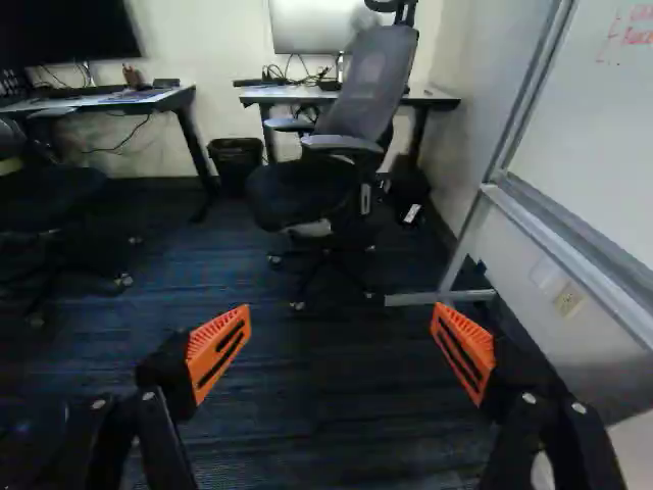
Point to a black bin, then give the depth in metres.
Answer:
[237,158], 1.797 metres

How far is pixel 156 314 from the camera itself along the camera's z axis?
3.766 ft

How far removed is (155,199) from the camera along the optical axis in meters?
1.934

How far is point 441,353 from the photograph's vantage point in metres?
1.036

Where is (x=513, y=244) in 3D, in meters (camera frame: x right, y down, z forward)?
(0.766, -0.050, 1.042)

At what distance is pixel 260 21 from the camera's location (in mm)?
1456

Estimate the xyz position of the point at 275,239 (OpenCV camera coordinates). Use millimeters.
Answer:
(-398, -110, 1601)

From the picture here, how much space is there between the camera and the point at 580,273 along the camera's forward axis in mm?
473

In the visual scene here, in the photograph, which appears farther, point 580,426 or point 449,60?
point 449,60

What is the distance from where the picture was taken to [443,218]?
65.22 inches

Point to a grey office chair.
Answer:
[352, 133]

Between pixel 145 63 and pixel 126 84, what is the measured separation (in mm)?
206

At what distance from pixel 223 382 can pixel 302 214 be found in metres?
0.714

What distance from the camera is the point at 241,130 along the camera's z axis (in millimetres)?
1876

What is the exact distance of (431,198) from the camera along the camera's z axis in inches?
71.87

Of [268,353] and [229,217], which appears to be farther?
[229,217]

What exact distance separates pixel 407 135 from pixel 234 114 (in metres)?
1.375

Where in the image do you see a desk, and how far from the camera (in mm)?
[435,99], 1359 mm

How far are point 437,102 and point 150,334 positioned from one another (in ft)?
6.230

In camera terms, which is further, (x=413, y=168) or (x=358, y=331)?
(x=413, y=168)
